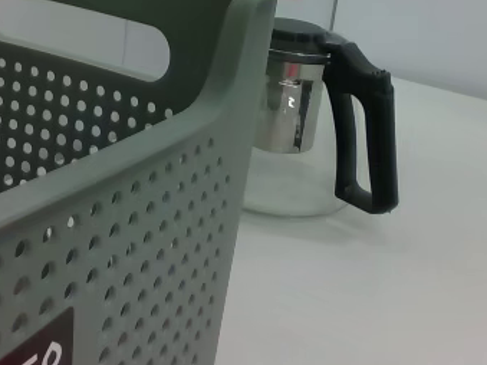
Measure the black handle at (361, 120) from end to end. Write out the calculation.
True span ≈ 10.9 cm
Opposite edges: (354, 44), (371, 212)
Span in pixels = √((371 - 354)² + (212 - 44)²) = 169 px
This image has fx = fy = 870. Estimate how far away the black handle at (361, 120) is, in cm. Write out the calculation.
Depth = focal length · true span / span in pixels = 870 · 10.9 / 169 = 56.1 cm
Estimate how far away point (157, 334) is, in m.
0.299
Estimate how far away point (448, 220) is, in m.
0.615
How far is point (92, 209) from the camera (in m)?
0.244
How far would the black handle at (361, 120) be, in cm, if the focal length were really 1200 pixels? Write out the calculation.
Depth = focal length · true span / span in pixels = 1200 · 10.9 / 169 = 77.4 cm
